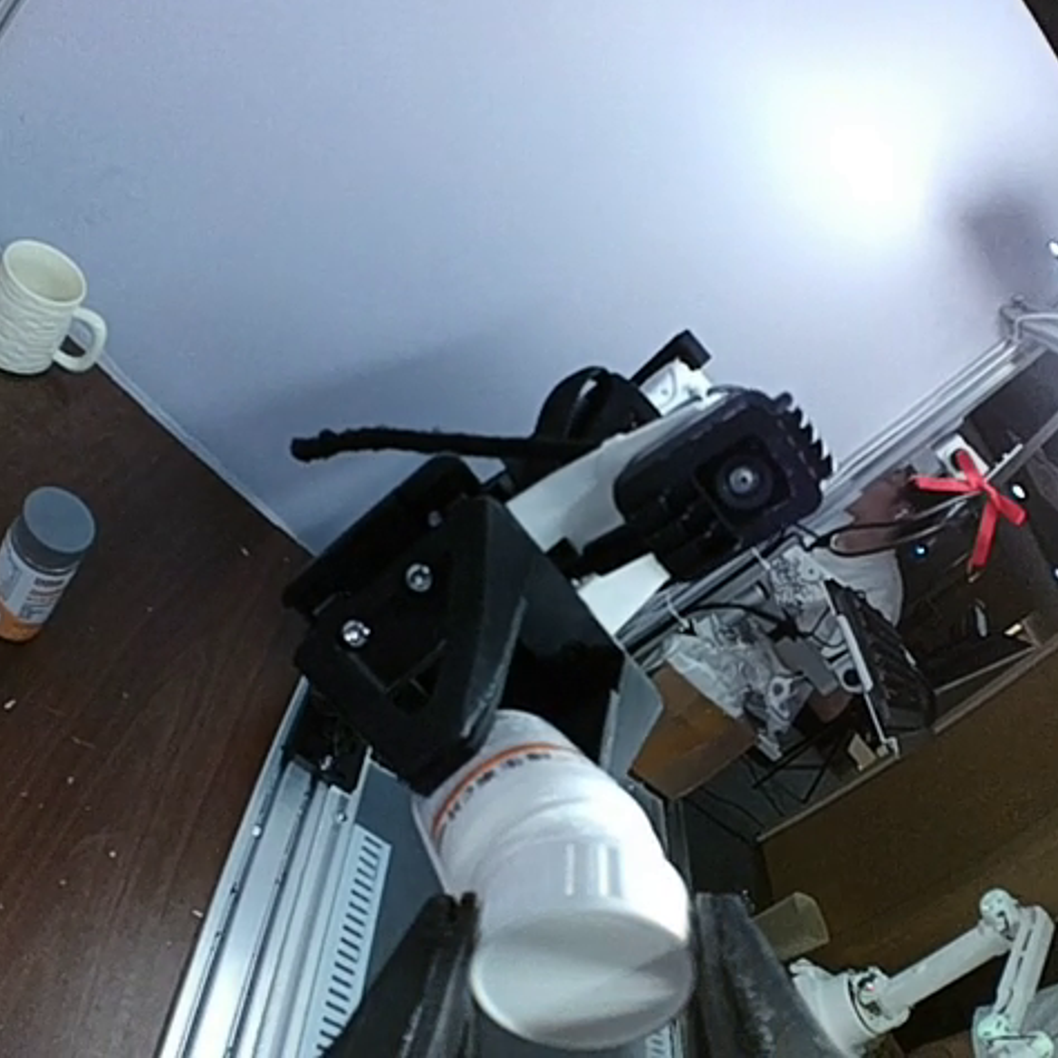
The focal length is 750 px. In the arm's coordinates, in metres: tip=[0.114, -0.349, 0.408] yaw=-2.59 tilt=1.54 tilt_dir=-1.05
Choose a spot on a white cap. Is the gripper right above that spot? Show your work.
White cap: pixel (581, 967)
Going straight down, the gripper lands at: (581, 932)
Error right in the image: about -0.007 m
Error up in the image: about -0.012 m
Image right, in the arm's axes = (cos(yaw), sin(yaw)) = (cos(-2.59), sin(-2.59)) = (-0.852, -0.524)
Image up, in the arm's axes = (-sin(yaw), cos(yaw)) = (0.524, -0.852)
Move = error right * image right + error up * image up = -0.007 * (-0.852, -0.524) + (-0.012) * (0.524, -0.852) = (0.000, 0.014) m
New position = tip + move = (0.114, -0.349) + (0.000, 0.014) = (0.114, -0.335) m
Length of the move = sqrt(0.000^2 + 0.014^2) = 0.014 m
Lined up (within 0.02 m)? 0.014 < 0.02, so yes
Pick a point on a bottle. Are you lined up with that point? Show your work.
Bottle: pixel (50, 534)
Going straight down, the gripper lands at: (581, 932)
Error right in the image: about -0.170 m
Error up in the image: about 0.277 m
Image right, in the arm's axes = (cos(yaw), sin(yaw)) = (cos(-2.59), sin(-2.59)) = (-0.852, -0.524)
Image up, in the arm's axes = (-sin(yaw), cos(yaw)) = (0.524, -0.852)
Move = error right * image right + error up * image up = -0.170 * (-0.852, -0.524) + 0.277 * (0.524, -0.852) = (0.290, -0.147) m
New position = tip + move = (0.114, -0.349) + (0.290, -0.147) = (0.404, -0.496) m
Length of the move = sqrt(0.290^2 + (-0.147)^2) = 0.325 m
Lined up (within 0.02 m)? 0.325 >= 0.02, so no
